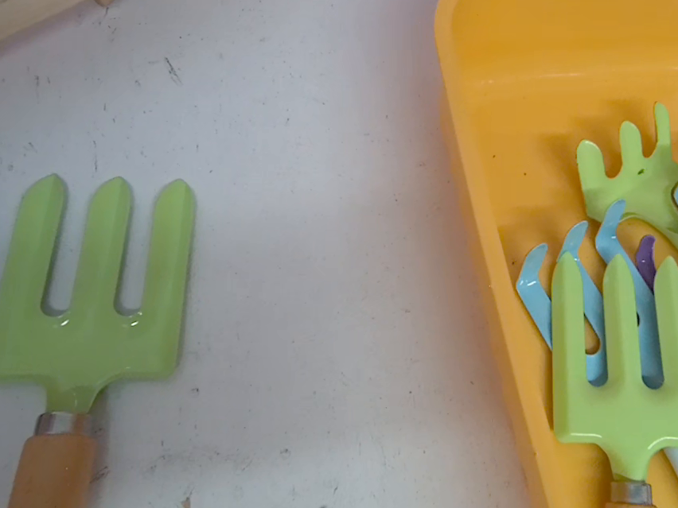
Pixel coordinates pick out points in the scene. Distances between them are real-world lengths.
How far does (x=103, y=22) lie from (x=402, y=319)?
212mm

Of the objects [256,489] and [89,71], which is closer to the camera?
[256,489]

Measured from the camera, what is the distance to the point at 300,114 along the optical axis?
0.971 feet

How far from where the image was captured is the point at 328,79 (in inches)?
11.99

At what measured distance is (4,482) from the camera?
0.24 meters

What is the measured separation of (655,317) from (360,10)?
0.766 ft

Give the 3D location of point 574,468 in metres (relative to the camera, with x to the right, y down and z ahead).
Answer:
(0.109, 0.094, 0.228)

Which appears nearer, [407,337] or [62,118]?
[407,337]

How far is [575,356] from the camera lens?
0.23 m

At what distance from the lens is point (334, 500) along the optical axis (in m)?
0.23

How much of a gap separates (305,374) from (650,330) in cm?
16.7

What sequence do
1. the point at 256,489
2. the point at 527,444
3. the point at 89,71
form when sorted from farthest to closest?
the point at 89,71 > the point at 256,489 > the point at 527,444

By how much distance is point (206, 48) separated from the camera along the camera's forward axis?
31.0 centimetres

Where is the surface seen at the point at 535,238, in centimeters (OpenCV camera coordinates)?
(10.5, -0.8, 26.9)

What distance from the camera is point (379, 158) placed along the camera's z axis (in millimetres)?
287

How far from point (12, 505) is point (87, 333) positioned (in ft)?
0.21

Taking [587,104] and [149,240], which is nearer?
[149,240]

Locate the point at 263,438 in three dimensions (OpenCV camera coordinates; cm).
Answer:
(-2.9, 7.3, 23.8)

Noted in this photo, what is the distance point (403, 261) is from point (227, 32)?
0.15 metres

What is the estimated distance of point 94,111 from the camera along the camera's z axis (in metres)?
0.29

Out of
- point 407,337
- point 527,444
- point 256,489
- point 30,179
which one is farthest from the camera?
point 30,179

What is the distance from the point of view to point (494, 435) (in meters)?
0.23

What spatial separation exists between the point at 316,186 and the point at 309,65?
7.1cm
